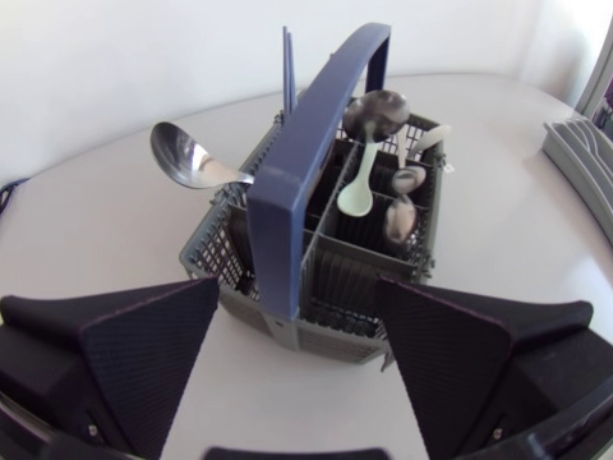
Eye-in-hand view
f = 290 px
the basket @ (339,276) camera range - 21.8 cm
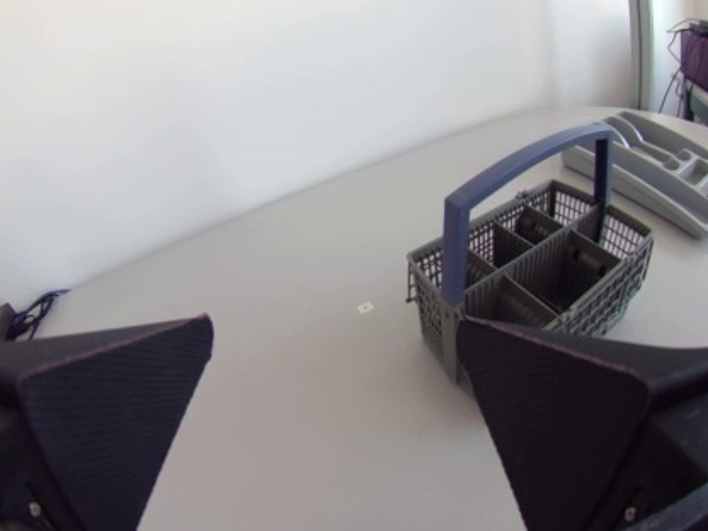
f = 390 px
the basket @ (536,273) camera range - 34.7 cm
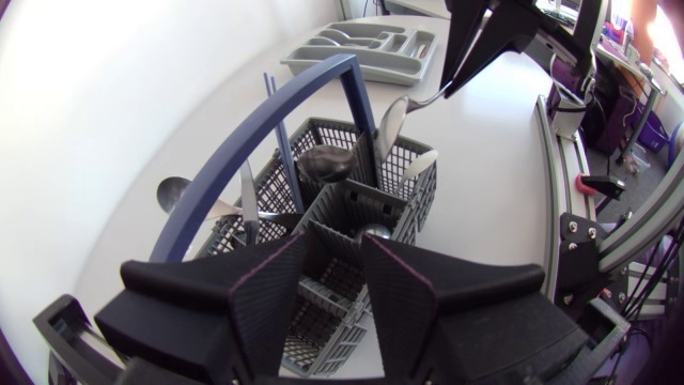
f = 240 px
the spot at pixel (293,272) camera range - 8.9 cm
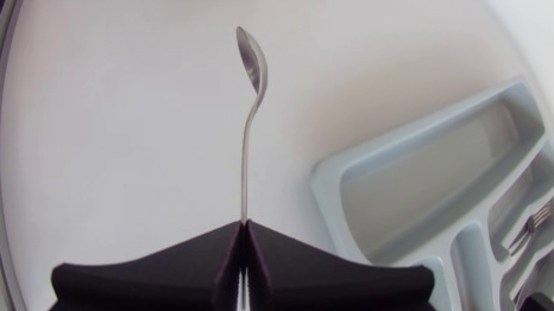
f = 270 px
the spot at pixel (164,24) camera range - 22.5 cm
